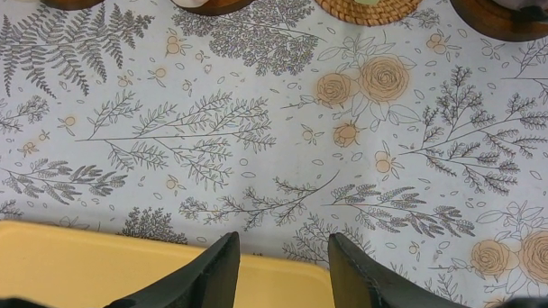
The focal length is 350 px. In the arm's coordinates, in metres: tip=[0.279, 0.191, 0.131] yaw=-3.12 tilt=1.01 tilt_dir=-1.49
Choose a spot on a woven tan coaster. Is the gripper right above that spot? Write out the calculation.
Woven tan coaster: pixel (399, 4)
Going straight down, the gripper lands at: (300, 243)
Gap right in the picture ≈ 0.081 m
Gap up in the picture ≈ 0.191 m
Picture right, in the arm's axes = (cos(yaw), sin(yaw)) = (cos(-3.12), sin(-3.12)) = (-1.000, -0.022)
Picture up, in the arm's axes = (-sin(yaw), cos(yaw)) = (0.022, -1.000)
Move = gap right × picture right + gap up × picture up = 0.081 × (-1.000, -0.022) + 0.191 × (0.022, -1.000) = (-0.077, -0.193) m
Goal = tip + move = (0.279, 0.191) + (-0.077, -0.193) = (0.202, -0.002) m
Distance to move = √((-0.077)² + (-0.193)²) = 0.208 m
Lined up (within 0.02 m)? 0.208 ≥ 0.02, so no
